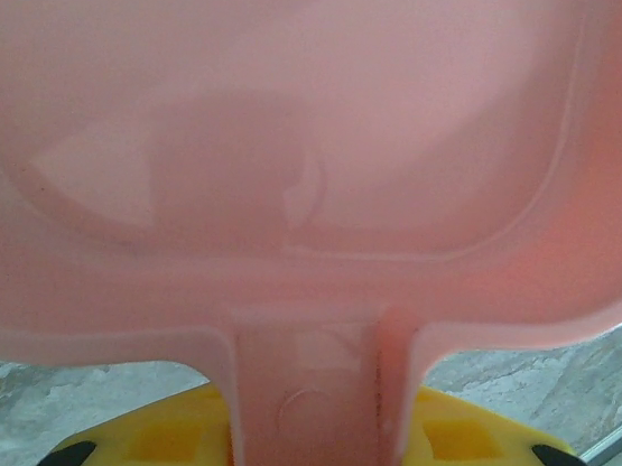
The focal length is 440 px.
The distance between the camera and the spot at pixel (226, 248) comes out to 9.3 centimeters.
The spot at pixel (546, 152) has a depth from the camera of 9.5 centimeters.
In camera coordinates, the spot at pixel (276, 62) has a depth of 8.7 centimeters.
The distance from the camera to the spot at pixel (428, 10) is 8.8 centimeters.
From the lens, the spot at pixel (163, 346) is about 6.0 centimeters away.
